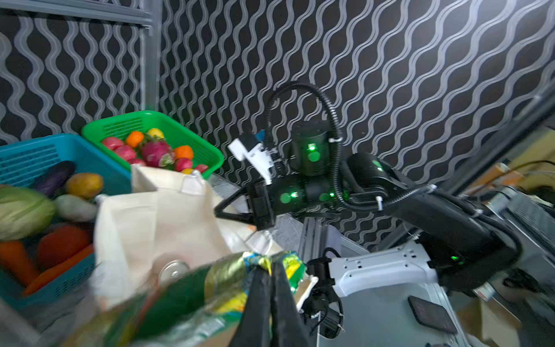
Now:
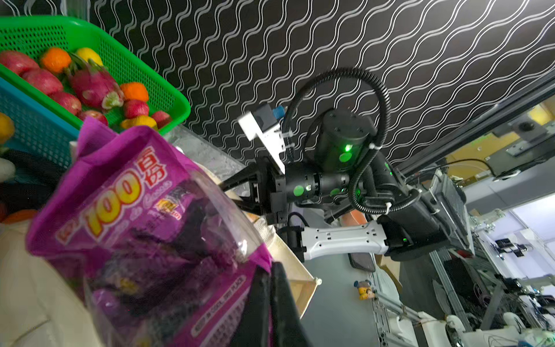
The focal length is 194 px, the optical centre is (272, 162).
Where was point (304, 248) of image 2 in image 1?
[333, 280]
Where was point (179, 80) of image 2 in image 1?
[216, 139]
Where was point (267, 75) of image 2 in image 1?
[281, 120]
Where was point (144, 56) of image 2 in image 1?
[191, 125]
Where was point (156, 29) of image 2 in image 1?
[198, 105]
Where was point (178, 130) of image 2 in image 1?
[215, 179]
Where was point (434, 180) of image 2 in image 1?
[497, 197]
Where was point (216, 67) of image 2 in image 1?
[241, 122]
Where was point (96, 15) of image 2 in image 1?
[162, 105]
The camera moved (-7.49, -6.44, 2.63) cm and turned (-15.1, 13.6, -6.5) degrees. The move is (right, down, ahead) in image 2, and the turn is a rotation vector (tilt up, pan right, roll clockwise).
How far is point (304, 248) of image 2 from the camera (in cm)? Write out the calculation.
Match in image 1: (333, 280)
Lens distortion: small, but non-square pixels can throw off triangulation
Depth ≈ 46.3 cm
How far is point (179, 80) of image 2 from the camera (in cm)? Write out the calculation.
Match in image 1: (216, 139)
Lens distortion: small, but non-square pixels can throw off triangulation
Depth ≈ 60.5 cm
